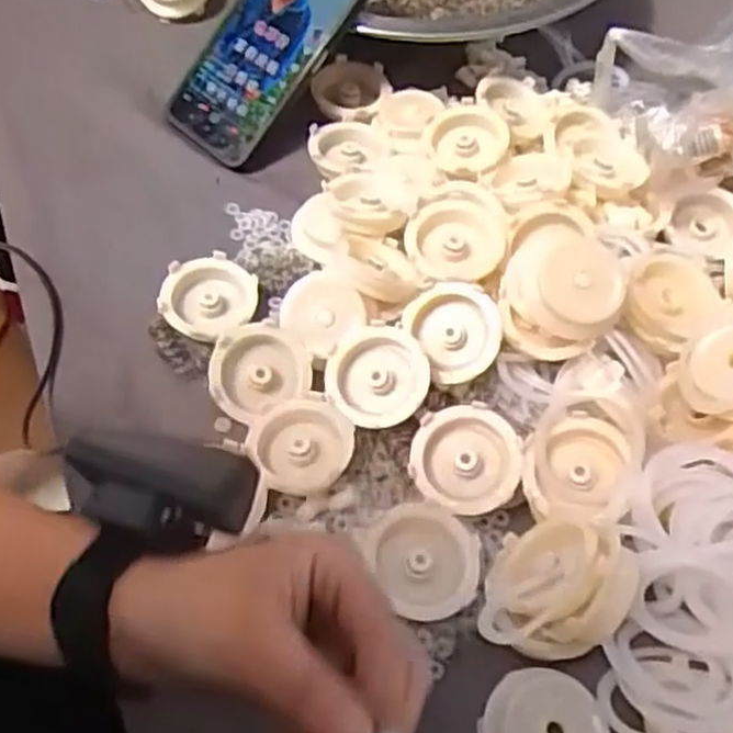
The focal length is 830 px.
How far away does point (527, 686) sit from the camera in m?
0.374

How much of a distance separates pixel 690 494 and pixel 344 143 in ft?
1.002

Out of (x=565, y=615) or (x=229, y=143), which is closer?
(x=565, y=615)

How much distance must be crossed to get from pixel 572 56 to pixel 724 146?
16.6 cm

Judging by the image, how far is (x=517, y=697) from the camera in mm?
372

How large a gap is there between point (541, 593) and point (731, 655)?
0.093 metres

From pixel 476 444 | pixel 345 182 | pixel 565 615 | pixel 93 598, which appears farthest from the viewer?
pixel 345 182

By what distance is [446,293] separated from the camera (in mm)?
452

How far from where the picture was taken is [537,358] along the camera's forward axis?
0.446 m

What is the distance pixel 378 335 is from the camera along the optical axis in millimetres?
443

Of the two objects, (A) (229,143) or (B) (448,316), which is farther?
(A) (229,143)

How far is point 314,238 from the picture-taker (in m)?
0.486

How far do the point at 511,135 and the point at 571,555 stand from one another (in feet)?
0.953

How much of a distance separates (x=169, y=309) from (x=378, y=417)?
5.31 inches

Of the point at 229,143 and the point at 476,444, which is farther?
the point at 229,143

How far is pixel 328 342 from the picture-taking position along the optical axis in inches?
17.48

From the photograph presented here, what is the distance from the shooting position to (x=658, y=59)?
1.619 feet

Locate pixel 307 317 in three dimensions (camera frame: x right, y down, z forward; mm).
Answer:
(-32, -27, 450)

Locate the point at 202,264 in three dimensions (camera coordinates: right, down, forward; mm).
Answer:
(-95, -59, 476)

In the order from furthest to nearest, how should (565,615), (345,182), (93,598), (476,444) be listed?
(345,182) > (476,444) > (565,615) > (93,598)

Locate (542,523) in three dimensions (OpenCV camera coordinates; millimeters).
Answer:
(83, 74, 402)

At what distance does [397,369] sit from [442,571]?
107 millimetres

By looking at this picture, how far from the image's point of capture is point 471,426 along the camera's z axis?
1.397 ft
